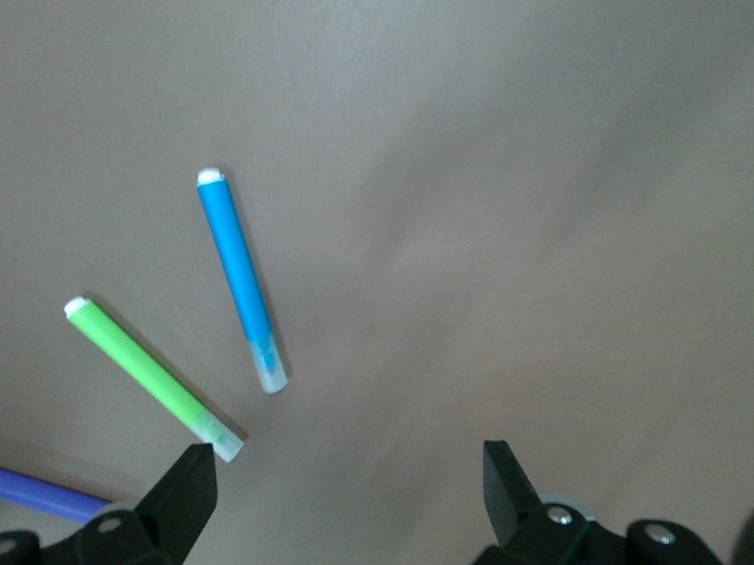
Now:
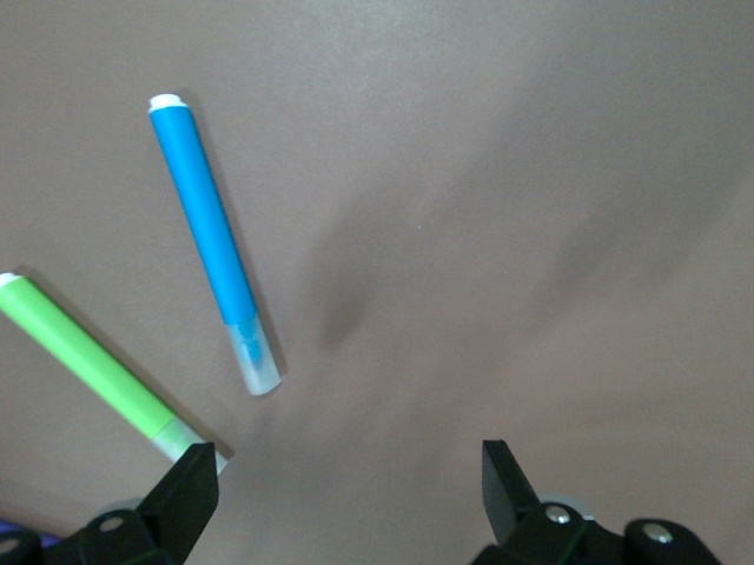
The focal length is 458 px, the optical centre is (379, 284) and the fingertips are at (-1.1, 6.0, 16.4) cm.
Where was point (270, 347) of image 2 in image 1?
[280, 358]
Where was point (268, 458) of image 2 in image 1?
[276, 441]
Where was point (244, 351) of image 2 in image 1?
[261, 360]
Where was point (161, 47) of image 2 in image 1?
[206, 132]
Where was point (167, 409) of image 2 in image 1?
[199, 403]
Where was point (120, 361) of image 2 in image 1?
[162, 365]
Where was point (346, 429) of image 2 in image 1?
[339, 419]
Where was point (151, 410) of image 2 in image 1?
[187, 403]
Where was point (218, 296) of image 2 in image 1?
[243, 319]
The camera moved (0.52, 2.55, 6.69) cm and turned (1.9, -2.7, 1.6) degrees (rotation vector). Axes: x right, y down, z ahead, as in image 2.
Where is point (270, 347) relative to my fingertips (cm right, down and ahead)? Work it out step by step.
Match in image 1: (280, 358)
Lens distortion: small
Without the rotation = (280, 358) rotated by (-1.9, 2.7, -1.6) degrees = (304, 375)
Disparity in x = 304 − 270 = 34 px
Pixels from centre = 304 − 379 = -75 px
Depth = (focal length × move right − pixels from centre × move ahead) / disparity = (458 × 0.52 − (-75) × 6.69) / 34 = (238.16 − (-501.75)) / 34 = 739.91 / 34 = 21.8 cm
Right of the camera = (x − centre x) × depth / focal length = (270 − 379) × 21.8 / 458 = -5.2 cm
Down from the camera = (y − centre y) × depth / focal length = (347 − 284) × 21.8 / 458 = 3.0 cm
From the fingertips = (right, down, depth) − fingertips = (-5.2, 3.0, 21.8) − (-1.1, 6.0, 16.4) = (-4.1, -3.0, 5.4) cm
Between the fingers? no
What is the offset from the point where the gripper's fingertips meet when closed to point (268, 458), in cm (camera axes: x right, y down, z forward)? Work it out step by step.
Match in image 1: (276, 441)
Lens distortion: small
Without the rotation = (276, 441) rotated by (-1.9, 2.7, -1.6) degrees = (302, 459)
Disparity in x = 302 − 268 = 34 px
Pixels from centre = 302 − 379 = -77 px
Depth = (focal length × move right − pixels from centre × move ahead) / disparity = (458 × 0.52 − (-77) × 6.69) / 34 = (238.16 − (-515.13)) / 34 = 753.29 / 34 = 22.2 cm
Right of the camera = (x − centre x) × depth / focal length = (268 − 379) × 22.2 / 458 = -5.4 cm
Down from the camera = (y − centre y) × depth / focal length = (458 − 284) × 22.2 / 458 = 8.4 cm
From the fingertips = (right, down, depth) − fingertips = (-5.4, 8.4, 22.2) − (-1.1, 6.0, 16.4) = (-4.3, 2.4, 5.8) cm
Between the fingers? no
